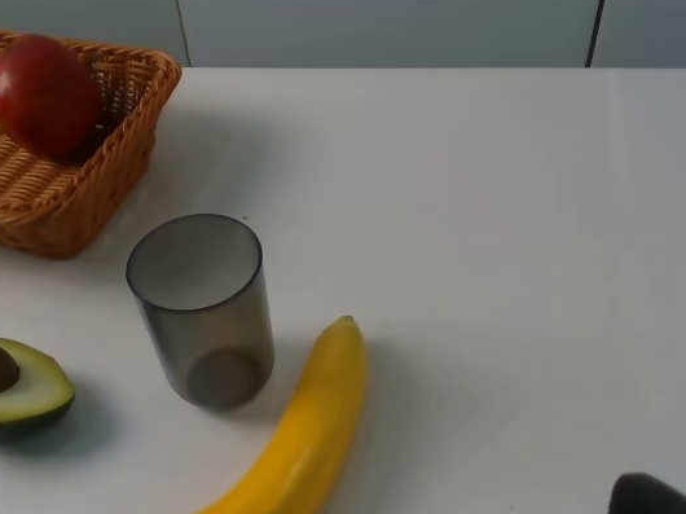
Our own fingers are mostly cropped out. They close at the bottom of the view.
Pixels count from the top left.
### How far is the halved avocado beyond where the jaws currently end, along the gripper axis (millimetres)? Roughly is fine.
255 millimetres

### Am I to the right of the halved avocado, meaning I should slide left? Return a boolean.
True

